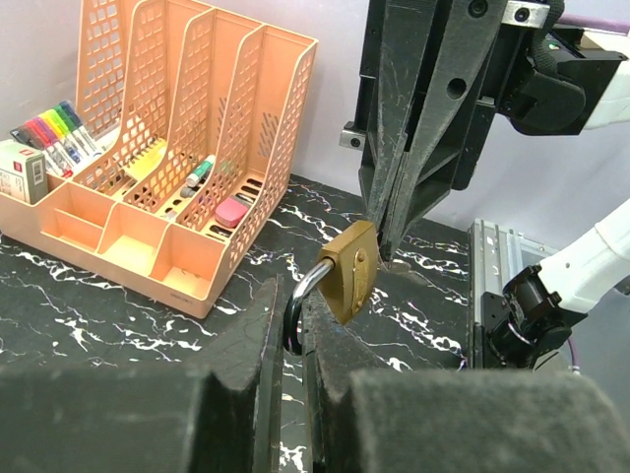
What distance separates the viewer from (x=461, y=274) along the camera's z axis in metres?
0.73

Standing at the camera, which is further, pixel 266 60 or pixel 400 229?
pixel 266 60

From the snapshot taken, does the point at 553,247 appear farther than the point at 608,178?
Yes

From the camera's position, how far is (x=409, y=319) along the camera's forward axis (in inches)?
25.08

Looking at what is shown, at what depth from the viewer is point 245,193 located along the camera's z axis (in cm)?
75.2

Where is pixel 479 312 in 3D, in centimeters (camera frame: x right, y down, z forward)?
(25.3, 11.7, 66.0)

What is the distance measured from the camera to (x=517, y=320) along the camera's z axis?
0.56 metres

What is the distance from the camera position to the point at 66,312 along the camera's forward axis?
1.720ft

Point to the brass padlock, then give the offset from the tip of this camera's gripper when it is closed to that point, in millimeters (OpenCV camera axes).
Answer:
(351, 271), offset (21, -7, 3)

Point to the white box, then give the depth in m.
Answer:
(17, 170), 0.526 m

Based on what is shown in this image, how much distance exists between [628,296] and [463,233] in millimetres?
314

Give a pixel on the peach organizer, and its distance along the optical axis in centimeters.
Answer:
(168, 281), 58.6 centimeters

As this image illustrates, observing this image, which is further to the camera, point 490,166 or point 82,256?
point 490,166

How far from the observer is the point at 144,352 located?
1.677 ft

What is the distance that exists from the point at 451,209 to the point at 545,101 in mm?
640

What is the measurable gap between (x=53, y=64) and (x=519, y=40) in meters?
0.68

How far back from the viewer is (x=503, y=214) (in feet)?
2.70

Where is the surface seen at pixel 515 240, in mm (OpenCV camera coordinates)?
(381, 9, 823)

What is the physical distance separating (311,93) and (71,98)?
1.324 ft

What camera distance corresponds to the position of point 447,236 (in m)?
0.80

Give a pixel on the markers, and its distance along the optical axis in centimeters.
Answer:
(57, 131), 61.1 centimeters
